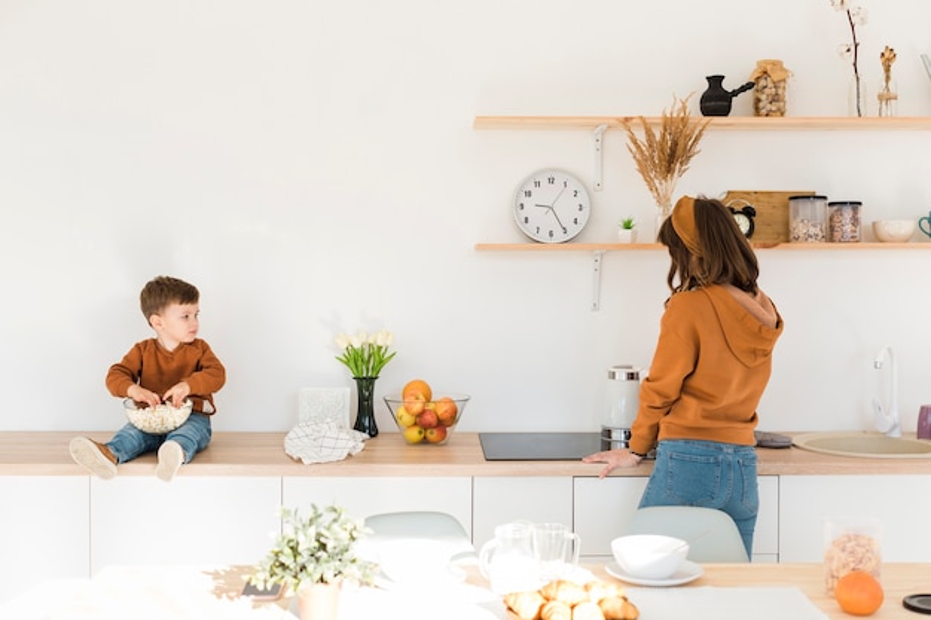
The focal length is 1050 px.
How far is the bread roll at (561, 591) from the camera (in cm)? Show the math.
Endpoints: (540, 590), (588, 599)
True size ≈ 7.4 cm
Size in the image = √((588 − 540)² + (599 − 590)²) = 49 px
Distance from the camera = focal length × true size / size in the image = 1050 × 7.4 / 49 = 158.6 cm
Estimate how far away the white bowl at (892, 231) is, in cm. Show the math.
Endpoints: (873, 231), (916, 231)
True size ≈ 14.0 cm
Size in the image = 916 − 873 = 43 px
Distance from the camera = focal length × true size / size in the image = 1050 × 14.0 / 43 = 341.9 cm
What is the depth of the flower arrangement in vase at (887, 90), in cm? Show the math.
Endpoints: (887, 45), (887, 117)
True size ≈ 23.7 cm
Size in the image = 117 − 45 = 72 px
Distance from the camera = focal length × true size / size in the image = 1050 × 23.7 / 72 = 345.6 cm
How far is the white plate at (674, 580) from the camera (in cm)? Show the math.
Endpoints: (606, 572), (703, 571)
True size ≈ 16.8 cm
Size in the image = √((703 − 606)² + (572 − 571)²) = 97 px
Distance from the camera = focal length × true size / size in the image = 1050 × 16.8 / 97 = 181.9 cm
